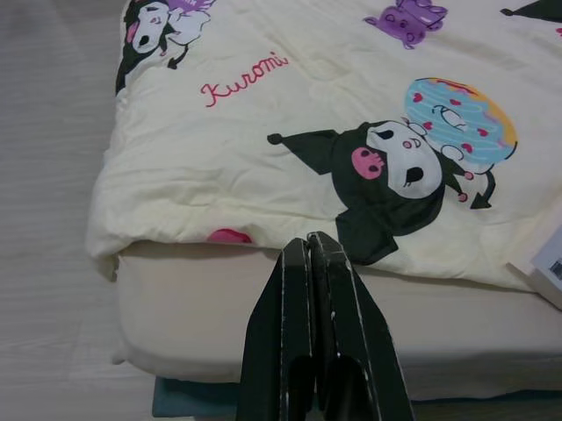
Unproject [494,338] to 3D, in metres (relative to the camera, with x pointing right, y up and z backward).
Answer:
(0.207, -0.126, -0.361)

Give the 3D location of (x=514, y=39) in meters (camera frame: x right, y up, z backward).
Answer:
(0.307, 0.234, -0.488)

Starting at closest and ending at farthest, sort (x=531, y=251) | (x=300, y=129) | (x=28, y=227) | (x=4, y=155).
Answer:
(x=531, y=251) < (x=300, y=129) < (x=28, y=227) < (x=4, y=155)

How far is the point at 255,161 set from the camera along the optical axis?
0.41m

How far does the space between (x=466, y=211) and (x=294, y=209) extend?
18.7cm

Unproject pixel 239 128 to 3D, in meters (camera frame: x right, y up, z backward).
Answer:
(-0.057, 0.100, -0.435)

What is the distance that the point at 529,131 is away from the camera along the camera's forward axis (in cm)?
41.9

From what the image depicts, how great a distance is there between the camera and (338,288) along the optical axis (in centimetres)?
7.7

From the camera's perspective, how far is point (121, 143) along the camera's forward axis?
1.520ft

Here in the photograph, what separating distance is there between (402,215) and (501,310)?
13.6 centimetres

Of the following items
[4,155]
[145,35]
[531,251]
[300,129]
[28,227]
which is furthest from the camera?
[4,155]

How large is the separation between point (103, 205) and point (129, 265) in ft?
0.26

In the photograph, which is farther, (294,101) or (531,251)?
(294,101)

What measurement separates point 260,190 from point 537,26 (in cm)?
44.7

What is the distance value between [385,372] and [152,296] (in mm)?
383

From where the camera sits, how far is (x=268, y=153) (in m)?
0.41

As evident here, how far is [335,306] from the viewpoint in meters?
0.07

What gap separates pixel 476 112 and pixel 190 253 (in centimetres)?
37.9

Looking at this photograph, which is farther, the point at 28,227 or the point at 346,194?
the point at 28,227

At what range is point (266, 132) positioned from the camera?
0.43 m

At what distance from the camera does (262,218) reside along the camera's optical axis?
0.39 metres

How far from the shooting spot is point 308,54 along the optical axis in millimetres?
499

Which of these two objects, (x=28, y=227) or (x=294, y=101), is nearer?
(x=294, y=101)
